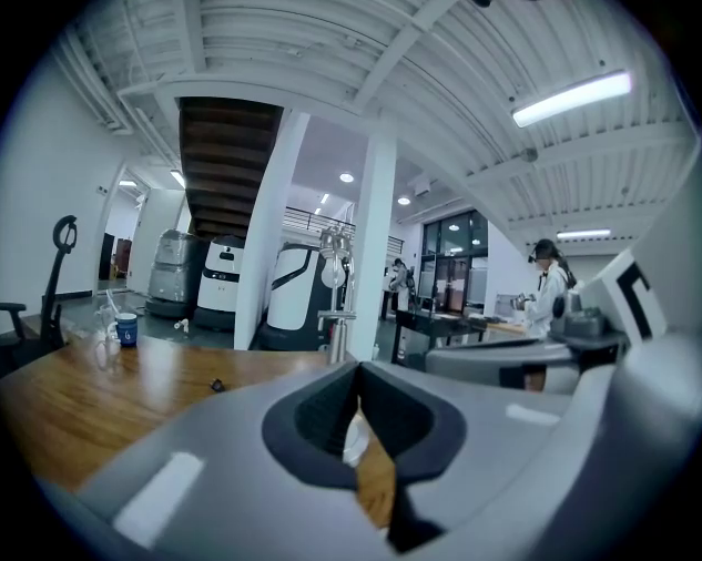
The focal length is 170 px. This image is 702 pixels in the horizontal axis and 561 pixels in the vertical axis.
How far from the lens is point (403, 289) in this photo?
3340 millimetres

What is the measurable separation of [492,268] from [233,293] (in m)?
6.236

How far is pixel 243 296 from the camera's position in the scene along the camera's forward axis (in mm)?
1061

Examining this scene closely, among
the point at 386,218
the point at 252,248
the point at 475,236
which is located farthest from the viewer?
the point at 475,236

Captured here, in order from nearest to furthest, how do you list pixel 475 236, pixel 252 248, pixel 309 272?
pixel 252 248, pixel 309 272, pixel 475 236

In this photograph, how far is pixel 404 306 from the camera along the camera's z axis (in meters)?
3.305

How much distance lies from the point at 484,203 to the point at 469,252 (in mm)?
3861

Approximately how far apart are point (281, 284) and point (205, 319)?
3.176 feet

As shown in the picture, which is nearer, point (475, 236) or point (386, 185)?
point (386, 185)

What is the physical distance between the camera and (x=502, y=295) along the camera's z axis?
12.770 ft

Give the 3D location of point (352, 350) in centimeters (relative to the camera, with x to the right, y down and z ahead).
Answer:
(0.7, 51.2, 115.7)

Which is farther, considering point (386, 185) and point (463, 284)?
point (463, 284)

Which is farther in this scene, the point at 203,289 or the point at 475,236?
the point at 475,236

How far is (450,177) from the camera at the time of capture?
172.7cm

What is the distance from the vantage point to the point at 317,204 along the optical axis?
6.474 metres

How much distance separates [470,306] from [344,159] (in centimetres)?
628.9

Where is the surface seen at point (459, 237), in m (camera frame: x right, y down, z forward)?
(4.164, -1.648, 5.619)

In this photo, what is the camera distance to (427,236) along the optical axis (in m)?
6.672

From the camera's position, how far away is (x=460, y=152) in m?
1.489

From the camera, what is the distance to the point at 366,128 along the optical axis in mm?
1269

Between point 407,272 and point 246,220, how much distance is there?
10.119ft

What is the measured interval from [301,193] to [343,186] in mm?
1769

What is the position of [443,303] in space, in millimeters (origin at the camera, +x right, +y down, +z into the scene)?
(3548, 883, 5914)
